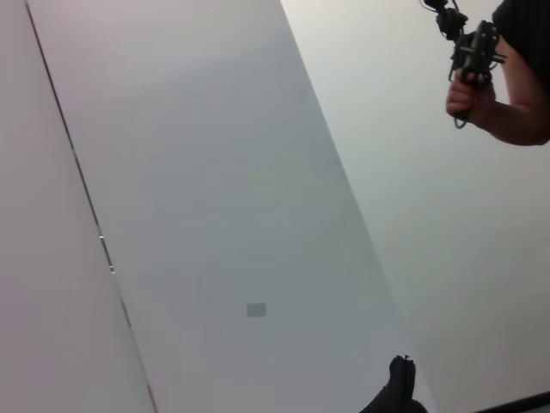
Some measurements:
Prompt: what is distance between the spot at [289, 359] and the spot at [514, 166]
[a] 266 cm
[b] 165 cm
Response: b

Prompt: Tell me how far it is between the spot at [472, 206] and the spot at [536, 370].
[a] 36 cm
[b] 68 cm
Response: b

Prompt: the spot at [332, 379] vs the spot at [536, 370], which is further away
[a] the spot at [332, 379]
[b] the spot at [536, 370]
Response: b

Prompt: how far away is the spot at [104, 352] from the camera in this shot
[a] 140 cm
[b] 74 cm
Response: b

